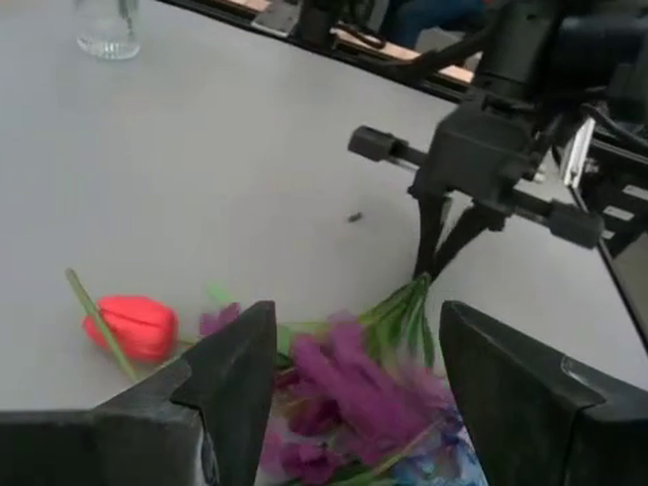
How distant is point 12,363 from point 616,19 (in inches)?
14.11

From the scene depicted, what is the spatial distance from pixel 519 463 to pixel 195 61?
52.6cm

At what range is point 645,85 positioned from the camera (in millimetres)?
212

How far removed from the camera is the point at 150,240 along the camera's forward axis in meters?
0.306

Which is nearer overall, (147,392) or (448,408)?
(147,392)

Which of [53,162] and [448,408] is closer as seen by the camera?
[448,408]

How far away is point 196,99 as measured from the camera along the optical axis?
449 millimetres

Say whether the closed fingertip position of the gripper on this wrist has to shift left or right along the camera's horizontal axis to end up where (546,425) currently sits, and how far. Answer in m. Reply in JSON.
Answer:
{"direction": "right", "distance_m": 0.024}

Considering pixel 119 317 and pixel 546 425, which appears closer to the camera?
pixel 546 425

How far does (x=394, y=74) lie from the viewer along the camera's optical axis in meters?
0.608

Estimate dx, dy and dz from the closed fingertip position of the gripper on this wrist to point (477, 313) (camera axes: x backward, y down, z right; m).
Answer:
(0.011, -0.004, 0.026)

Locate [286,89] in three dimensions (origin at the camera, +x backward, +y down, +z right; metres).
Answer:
(-0.514, -0.180, -0.044)

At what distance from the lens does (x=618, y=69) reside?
0.729 feet

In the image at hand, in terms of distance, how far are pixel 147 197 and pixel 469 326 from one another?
30.0 cm

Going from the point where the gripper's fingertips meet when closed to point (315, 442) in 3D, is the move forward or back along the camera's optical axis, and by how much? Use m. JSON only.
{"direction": "forward", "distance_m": 0.127}

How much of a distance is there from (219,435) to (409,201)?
0.381 m

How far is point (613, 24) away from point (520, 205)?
113 millimetres

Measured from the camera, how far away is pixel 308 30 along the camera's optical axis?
0.590m

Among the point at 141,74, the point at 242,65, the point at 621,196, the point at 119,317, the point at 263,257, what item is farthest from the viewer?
the point at 621,196

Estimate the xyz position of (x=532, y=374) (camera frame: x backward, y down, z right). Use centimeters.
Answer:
(-6.9, 2.1, 3.3)

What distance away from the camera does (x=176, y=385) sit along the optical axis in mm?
64

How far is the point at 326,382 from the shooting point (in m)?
0.245

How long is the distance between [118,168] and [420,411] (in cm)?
28.8

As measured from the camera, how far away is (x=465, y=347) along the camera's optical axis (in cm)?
9.1

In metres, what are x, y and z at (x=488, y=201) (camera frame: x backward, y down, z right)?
(-0.261, -0.024, 0.097)

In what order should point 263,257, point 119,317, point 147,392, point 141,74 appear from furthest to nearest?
1. point 141,74
2. point 263,257
3. point 119,317
4. point 147,392

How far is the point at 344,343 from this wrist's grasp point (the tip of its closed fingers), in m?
0.156
